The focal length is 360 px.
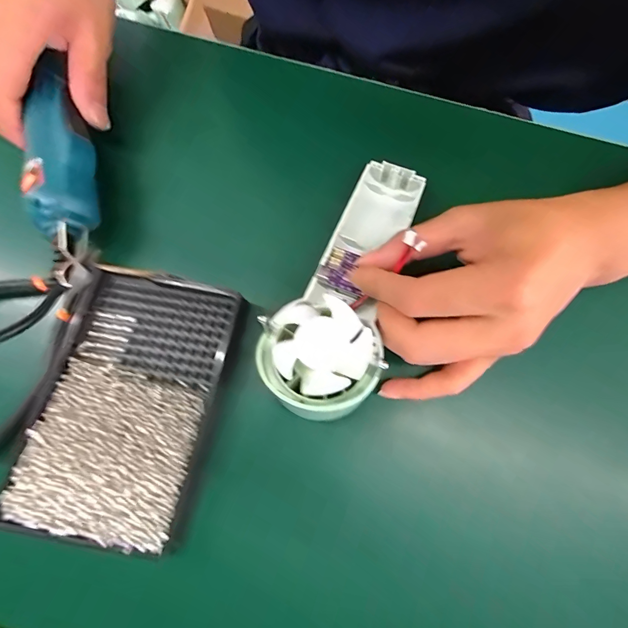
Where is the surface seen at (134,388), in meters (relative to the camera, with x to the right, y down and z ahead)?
(-0.097, 0.040, 0.210)

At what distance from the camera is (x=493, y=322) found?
0.508 feet

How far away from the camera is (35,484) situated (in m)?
0.193

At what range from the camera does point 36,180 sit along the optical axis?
0.217 metres

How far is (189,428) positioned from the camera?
0.202 m

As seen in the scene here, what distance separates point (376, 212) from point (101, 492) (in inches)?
8.76

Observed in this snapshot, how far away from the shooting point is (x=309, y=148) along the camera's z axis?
340 millimetres

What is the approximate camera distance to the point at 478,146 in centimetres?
28.1

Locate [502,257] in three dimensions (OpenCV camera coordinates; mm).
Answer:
(86, -26, 153)

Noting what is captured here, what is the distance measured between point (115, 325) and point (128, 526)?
10.6 centimetres

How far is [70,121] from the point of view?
23.2 centimetres

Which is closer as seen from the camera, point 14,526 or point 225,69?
point 14,526

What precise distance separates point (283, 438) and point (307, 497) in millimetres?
87

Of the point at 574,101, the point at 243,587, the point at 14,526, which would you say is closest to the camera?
the point at 14,526

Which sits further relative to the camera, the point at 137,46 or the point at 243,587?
the point at 243,587

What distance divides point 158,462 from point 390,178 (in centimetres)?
22.3

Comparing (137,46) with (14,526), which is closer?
(14,526)

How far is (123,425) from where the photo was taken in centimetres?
20.2

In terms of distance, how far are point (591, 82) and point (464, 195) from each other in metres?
0.134

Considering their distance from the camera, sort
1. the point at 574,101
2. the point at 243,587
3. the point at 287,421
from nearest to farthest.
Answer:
1. the point at 574,101
2. the point at 243,587
3. the point at 287,421

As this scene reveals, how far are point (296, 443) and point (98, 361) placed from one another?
34.6 centimetres

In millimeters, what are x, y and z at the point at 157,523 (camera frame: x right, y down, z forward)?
(-74, 100, 186)

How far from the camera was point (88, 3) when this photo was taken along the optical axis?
0.232 metres
